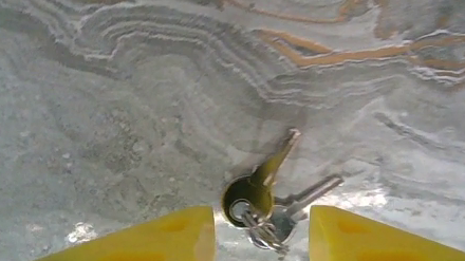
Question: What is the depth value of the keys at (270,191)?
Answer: The keys at (270,191) sits about 11.4 centimeters away.

